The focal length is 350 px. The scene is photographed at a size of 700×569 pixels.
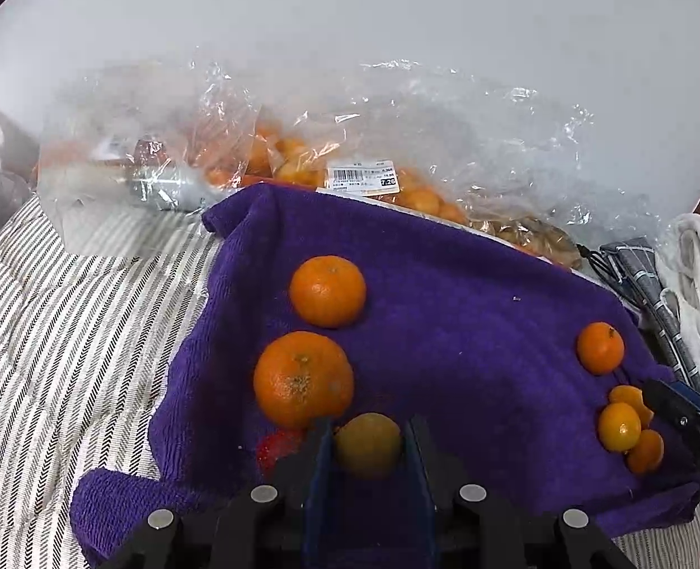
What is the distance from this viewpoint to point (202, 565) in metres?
0.055

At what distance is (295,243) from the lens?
0.209m

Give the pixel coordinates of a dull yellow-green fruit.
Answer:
(368,443)

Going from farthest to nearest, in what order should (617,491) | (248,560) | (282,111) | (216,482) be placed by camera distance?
(282,111)
(617,491)
(216,482)
(248,560)

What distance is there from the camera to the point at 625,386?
185 mm

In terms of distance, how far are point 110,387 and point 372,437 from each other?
122mm

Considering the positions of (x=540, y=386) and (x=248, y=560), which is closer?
(x=248, y=560)

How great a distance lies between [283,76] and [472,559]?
1.216 ft

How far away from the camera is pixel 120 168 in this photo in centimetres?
20.5

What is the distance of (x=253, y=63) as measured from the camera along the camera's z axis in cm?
28.6

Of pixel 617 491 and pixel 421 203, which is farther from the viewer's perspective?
pixel 421 203

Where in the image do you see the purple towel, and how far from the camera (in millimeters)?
(462,311), 221 millimeters

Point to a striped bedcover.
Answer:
[37,344]

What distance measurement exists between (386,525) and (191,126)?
0.920ft

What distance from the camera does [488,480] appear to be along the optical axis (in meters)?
0.134

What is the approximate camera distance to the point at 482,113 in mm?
294

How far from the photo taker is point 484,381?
0.595 feet

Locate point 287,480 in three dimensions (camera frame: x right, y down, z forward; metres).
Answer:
(-0.017, 0.049, 0.076)

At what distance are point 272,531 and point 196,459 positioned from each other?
0.040m

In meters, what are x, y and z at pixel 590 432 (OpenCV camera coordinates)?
(0.159, 0.091, 0.171)
